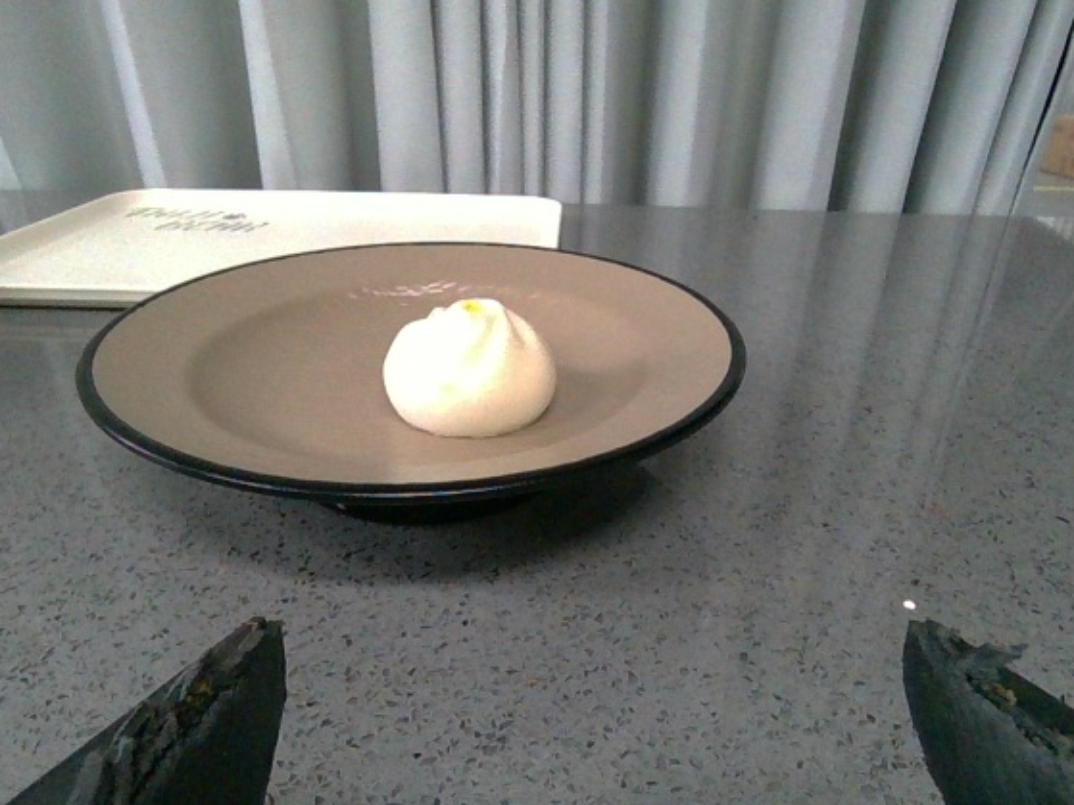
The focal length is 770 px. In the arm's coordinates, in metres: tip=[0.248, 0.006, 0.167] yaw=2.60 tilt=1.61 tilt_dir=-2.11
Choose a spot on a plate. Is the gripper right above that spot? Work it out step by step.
Plate: pixel (243, 377)
Spot straight below the gripper: below the image
Gap right in the image ≈ -0.110 m
Gap up in the image ≈ 0.185 m
Image right, in the arm's axes = (cos(yaw), sin(yaw)) = (cos(2.60), sin(2.60)) = (-0.857, 0.516)
Image up, in the arm's axes = (-sin(yaw), cos(yaw)) = (-0.516, -0.857)
Move = gap right × image right + gap up × image up = -0.110 × (-0.857, 0.516) + 0.185 × (-0.516, -0.857) = (-0.001, -0.215) m
Goal = tip + move = (0.248, 0.006) + (-0.001, -0.215) = (0.247, -0.209) m
Length of the move = √((-0.001)² + (-0.215)²) = 0.215 m
Lined up (within 0.02 m)? 0.215 ≥ 0.02, so no
